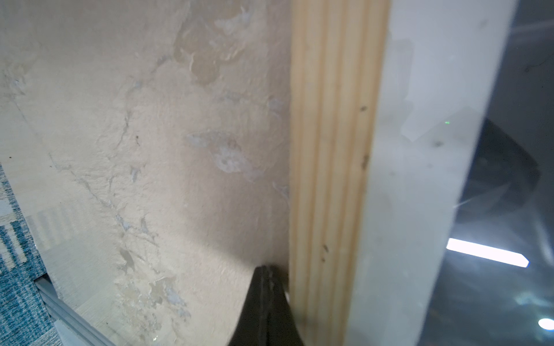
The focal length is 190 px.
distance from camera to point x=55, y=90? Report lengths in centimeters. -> I'd say 13.3 centimeters.
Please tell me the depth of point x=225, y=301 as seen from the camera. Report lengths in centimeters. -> Around 11.9 centimeters.
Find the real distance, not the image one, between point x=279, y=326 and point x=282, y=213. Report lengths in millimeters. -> I'd say 37 millimeters.
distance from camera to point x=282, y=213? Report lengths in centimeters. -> 8.4 centimeters from the camera.
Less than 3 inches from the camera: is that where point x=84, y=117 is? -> no
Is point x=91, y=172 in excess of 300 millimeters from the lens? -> no
